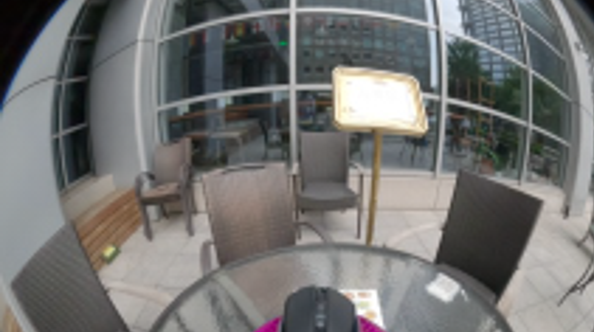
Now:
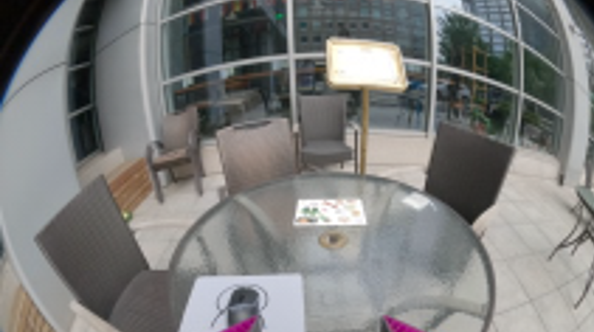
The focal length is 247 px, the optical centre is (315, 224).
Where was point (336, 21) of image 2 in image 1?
[339, 50]
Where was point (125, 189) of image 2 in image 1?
[113, 221]
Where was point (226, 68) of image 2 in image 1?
[224, 97]
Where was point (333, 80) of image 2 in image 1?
[340, 119]
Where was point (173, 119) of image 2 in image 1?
[164, 150]
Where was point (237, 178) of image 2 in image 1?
[225, 231]
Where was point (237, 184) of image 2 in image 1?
[225, 238]
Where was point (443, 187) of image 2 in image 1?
[461, 247]
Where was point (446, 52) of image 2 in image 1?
[455, 84]
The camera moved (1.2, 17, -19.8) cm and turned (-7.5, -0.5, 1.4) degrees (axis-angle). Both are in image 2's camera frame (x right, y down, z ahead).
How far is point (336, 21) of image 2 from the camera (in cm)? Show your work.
Match in image 1: (339, 50)
Lens distortion: too large to triangulate
Depth ≈ 214.1 cm
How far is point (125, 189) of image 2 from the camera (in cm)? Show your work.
Match in image 1: (113, 221)
Lens distortion: too large to triangulate
Depth ≈ 226.3 cm
